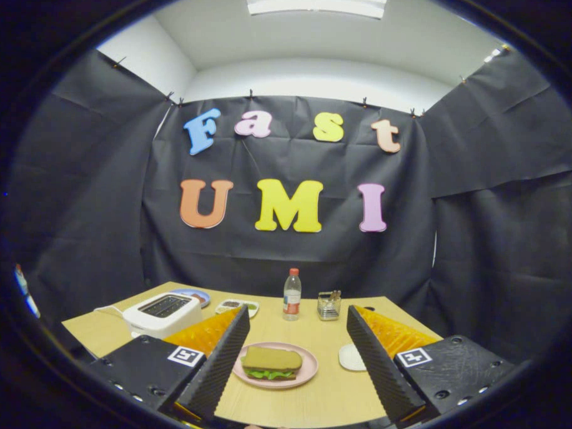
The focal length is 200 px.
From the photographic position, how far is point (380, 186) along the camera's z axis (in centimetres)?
106.6

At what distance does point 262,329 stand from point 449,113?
1.593m

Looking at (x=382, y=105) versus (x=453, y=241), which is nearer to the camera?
(x=453, y=241)

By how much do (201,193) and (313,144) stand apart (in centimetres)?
74.2

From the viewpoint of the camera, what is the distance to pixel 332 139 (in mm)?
1133

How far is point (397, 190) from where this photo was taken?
1040 mm

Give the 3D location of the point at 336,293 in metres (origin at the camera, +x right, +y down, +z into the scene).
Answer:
(0.171, 0.313, 0.631)

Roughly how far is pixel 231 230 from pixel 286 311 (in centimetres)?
59.7

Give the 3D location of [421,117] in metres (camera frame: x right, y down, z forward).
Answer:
(0.955, -0.830, 1.039)

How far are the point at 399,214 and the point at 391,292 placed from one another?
538 millimetres

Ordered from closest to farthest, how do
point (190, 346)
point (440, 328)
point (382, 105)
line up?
point (190, 346) < point (440, 328) < point (382, 105)

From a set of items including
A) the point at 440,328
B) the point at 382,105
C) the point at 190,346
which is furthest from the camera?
the point at 382,105

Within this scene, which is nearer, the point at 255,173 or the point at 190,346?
the point at 190,346

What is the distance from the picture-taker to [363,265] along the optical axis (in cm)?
103.3

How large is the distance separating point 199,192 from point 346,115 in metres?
1.091

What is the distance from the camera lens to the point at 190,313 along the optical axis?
1.247 ft

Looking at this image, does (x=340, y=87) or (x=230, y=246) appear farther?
(x=340, y=87)

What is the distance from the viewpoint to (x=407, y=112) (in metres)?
1.105

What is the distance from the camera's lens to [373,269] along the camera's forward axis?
40.60 inches

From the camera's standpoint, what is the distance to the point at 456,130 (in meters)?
0.735

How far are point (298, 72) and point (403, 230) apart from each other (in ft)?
5.107

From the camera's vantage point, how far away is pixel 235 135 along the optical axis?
115.6cm

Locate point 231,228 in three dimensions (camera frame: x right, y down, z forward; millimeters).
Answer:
(-297, 88, 1076)
